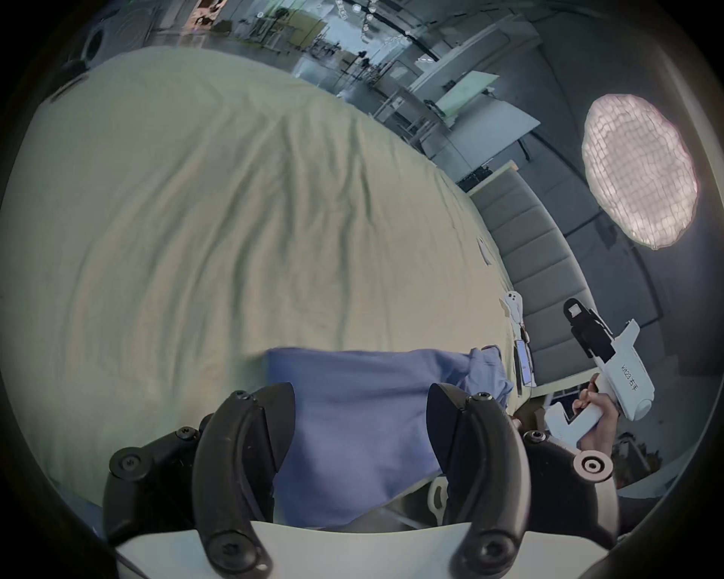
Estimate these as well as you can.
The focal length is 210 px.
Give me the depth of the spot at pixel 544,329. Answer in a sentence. I'd estimate 686 millimetres.
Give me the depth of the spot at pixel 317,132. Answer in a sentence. I'd estimate 364 millimetres.
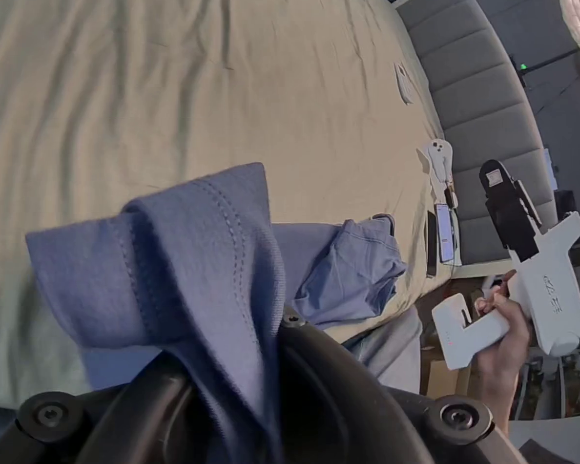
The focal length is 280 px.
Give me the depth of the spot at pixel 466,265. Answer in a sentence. I'd estimate 825 millimetres.
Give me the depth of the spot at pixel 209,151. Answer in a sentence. I'd estimate 272 millimetres.
